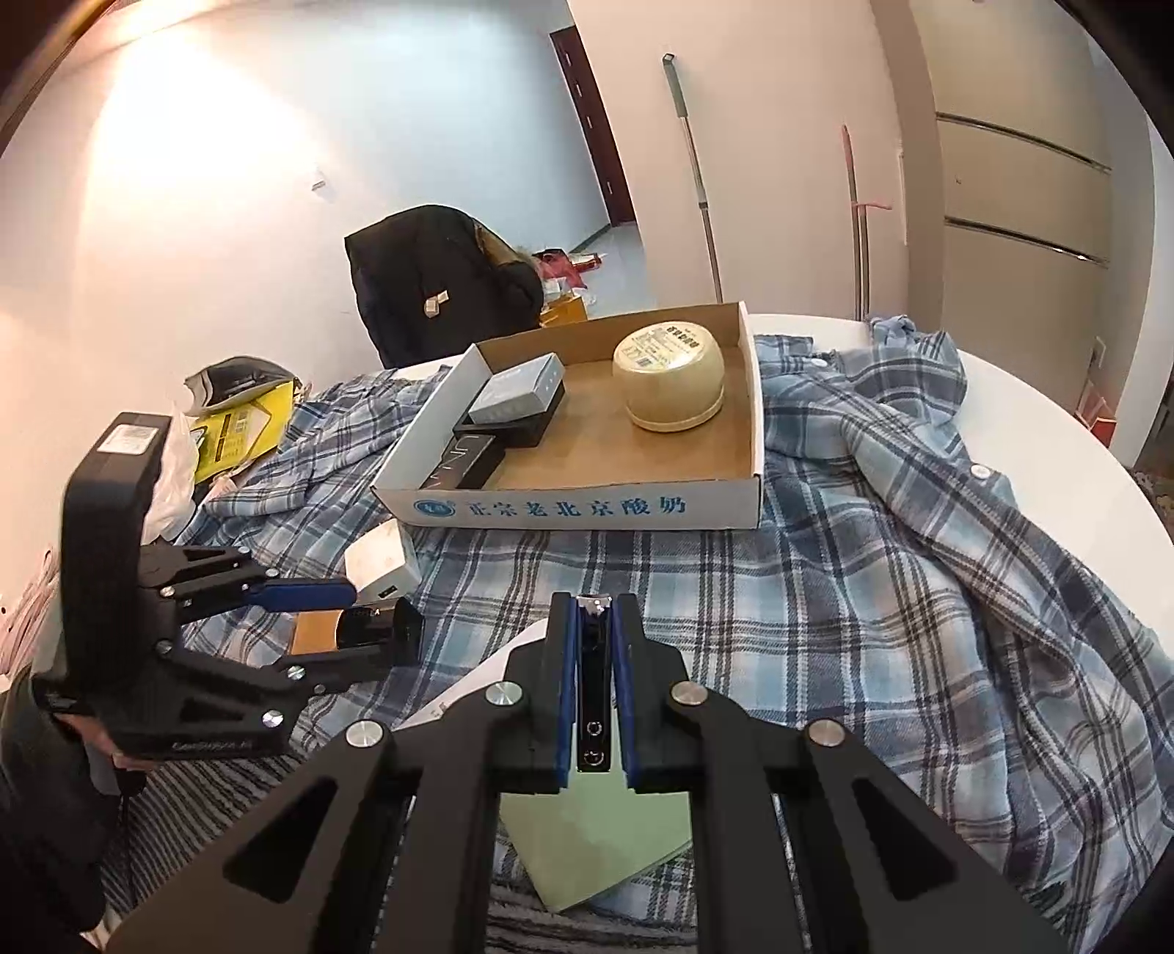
- Teleop here, how wide is the cream tub at [668, 382] so I can set the jaws?
- To grasp the cream tub at [668, 382], the gripper must open about 6.8 cm.
- Camera-to-blue plaid shirt at [917, 573] range?
- The camera depth at the blue plaid shirt at [917, 573] is 15.8 cm.
- Which is closest to the camera between the cardboard box at [587, 507] and the small black-and-silver nail clipper at [593, 690]?
- Out of the cardboard box at [587, 507] and the small black-and-silver nail clipper at [593, 690], closest to the camera is the small black-and-silver nail clipper.
- What's the z-distance of the green card at [602, 837] from the camera?
- The green card at [602, 837] has a depth from the camera of 13.1 cm.
- Estimate the real-world distance between the chair at [440, 287] and the green card at [602, 837].
- The actual distance between the chair at [440, 287] and the green card at [602, 837] is close to 152.9 cm.
